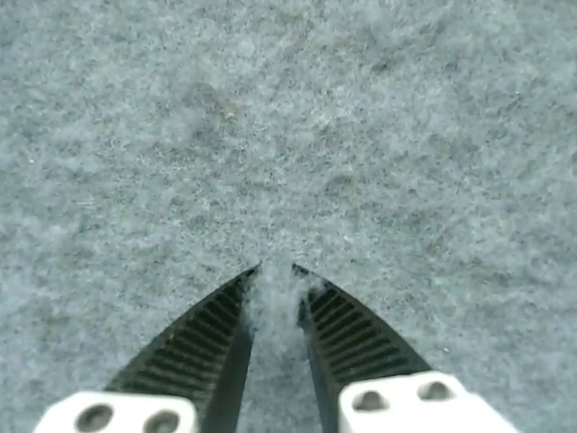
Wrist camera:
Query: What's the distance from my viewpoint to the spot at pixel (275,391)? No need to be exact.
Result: ~13cm
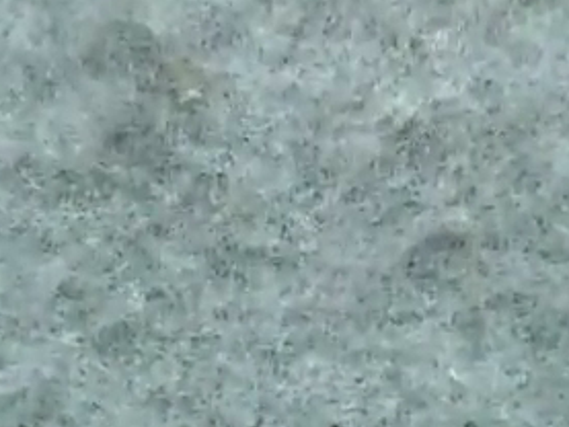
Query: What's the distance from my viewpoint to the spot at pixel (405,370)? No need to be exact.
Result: ~13cm
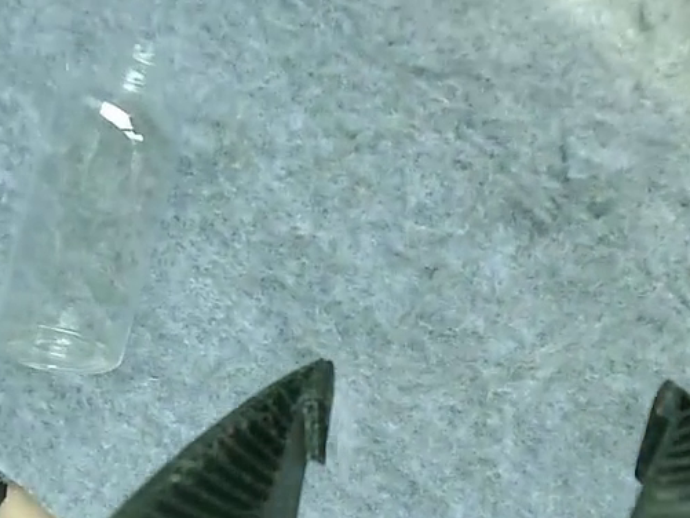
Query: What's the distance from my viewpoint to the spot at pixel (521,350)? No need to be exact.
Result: ~22cm
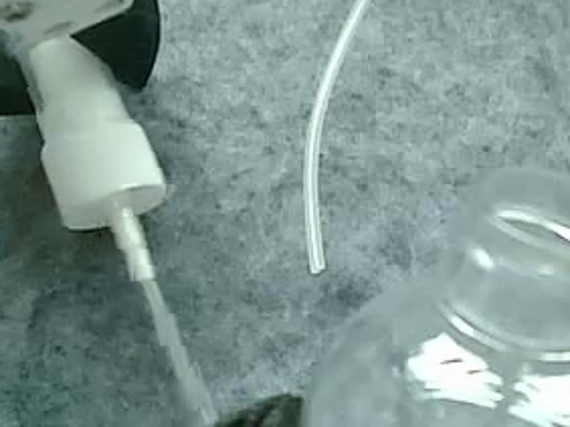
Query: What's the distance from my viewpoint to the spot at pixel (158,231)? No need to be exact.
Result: ~22cm
